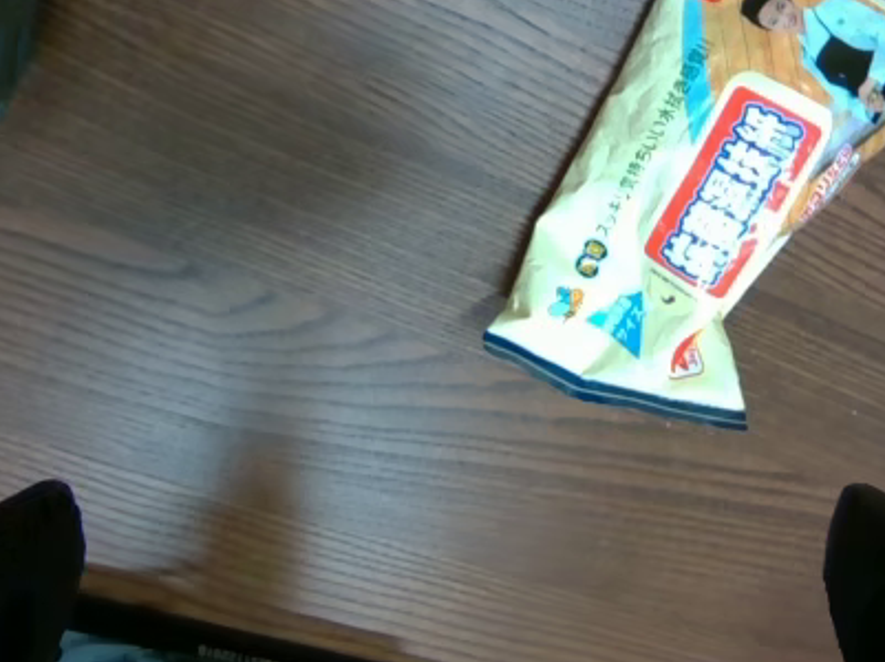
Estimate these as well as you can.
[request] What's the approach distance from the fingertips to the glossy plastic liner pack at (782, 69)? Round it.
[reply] About 24 cm
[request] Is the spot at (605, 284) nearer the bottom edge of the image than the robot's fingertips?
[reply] No
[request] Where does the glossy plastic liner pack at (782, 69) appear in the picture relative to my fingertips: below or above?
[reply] Above
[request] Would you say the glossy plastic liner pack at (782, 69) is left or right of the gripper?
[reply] Right
